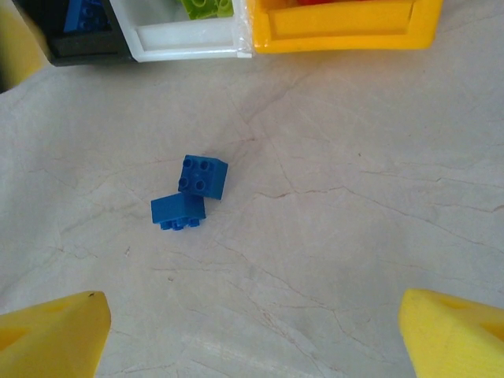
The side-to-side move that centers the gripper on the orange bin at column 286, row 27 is 2.4 cm right.
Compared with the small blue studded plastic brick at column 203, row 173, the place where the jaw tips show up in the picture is lower.
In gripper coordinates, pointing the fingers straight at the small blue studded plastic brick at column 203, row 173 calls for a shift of 3.8 cm left and 2.6 cm down.
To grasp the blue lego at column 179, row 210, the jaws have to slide left.
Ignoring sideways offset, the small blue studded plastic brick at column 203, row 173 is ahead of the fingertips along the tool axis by 16.1 cm.
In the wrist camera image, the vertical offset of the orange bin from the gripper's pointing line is 8.0 cm up.
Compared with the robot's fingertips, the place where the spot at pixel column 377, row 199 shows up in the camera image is higher.
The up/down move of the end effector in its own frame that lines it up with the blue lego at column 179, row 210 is 4.7 cm down.
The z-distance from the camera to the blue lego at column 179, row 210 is 23.8 cm.
